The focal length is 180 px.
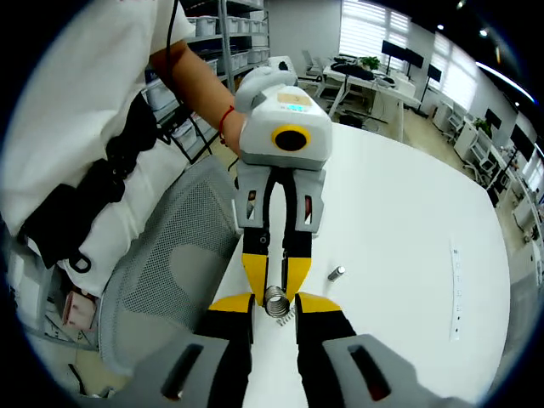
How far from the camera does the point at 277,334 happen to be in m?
0.260

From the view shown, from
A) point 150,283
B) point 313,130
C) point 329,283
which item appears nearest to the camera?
point 313,130

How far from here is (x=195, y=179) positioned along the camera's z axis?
0.306 metres

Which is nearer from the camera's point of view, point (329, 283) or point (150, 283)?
point (150, 283)

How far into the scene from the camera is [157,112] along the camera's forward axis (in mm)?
1027

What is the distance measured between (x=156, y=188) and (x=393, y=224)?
497 mm

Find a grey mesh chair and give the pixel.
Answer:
(170, 272)

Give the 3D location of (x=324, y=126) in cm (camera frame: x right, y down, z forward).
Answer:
(3.5, -6.0, 11.4)

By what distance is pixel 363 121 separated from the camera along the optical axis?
2.132 metres

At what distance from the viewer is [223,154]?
175.4 cm

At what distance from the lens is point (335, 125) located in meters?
0.656

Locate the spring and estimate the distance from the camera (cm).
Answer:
[274,299], 12.3 cm

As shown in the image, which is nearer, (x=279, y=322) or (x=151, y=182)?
(x=151, y=182)

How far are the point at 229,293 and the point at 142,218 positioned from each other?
0.207 m

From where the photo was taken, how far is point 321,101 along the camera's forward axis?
1795 millimetres

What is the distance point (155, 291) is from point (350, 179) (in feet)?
1.742

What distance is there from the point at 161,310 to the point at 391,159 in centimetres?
78.3

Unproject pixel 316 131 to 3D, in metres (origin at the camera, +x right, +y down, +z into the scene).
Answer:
(0.029, -0.057, 0.117)

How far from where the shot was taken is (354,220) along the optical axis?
0.393 m
